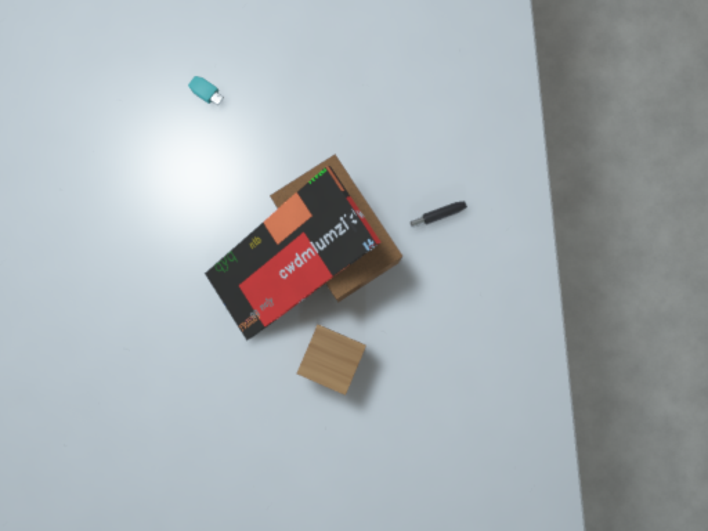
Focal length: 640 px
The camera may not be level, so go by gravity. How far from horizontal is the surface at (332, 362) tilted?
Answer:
0°
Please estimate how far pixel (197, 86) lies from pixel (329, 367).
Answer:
23 cm
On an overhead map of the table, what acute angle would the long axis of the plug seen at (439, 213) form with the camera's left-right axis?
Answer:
20°
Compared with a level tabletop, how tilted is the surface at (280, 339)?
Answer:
0°
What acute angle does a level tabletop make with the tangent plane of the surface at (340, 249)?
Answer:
34°
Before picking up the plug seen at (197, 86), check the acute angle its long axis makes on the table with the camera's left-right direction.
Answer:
35°
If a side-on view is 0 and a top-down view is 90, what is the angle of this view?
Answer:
84°
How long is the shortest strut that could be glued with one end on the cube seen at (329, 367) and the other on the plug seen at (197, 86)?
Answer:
18 cm
